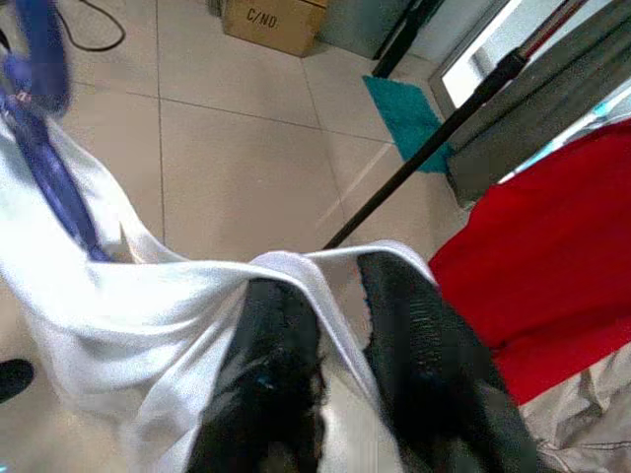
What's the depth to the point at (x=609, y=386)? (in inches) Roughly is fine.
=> 18 in
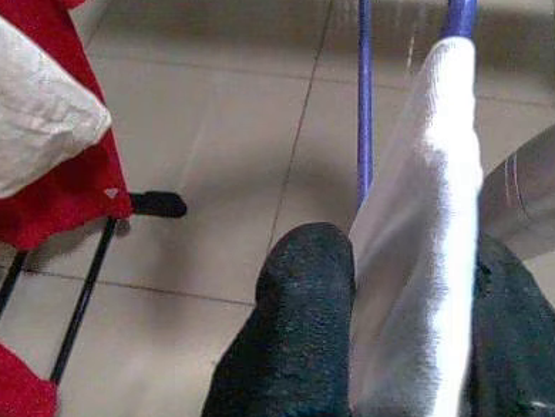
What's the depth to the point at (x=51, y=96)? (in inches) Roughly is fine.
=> 27 in
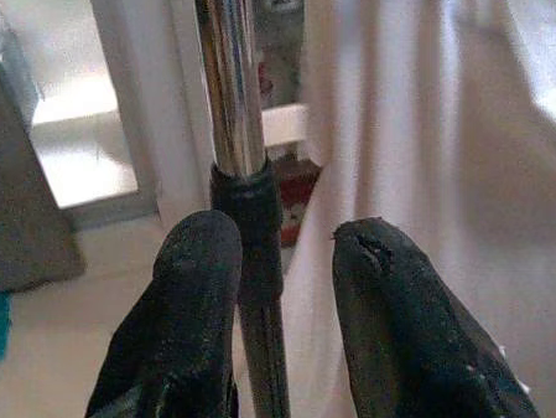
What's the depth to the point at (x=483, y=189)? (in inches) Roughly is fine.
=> 13 in
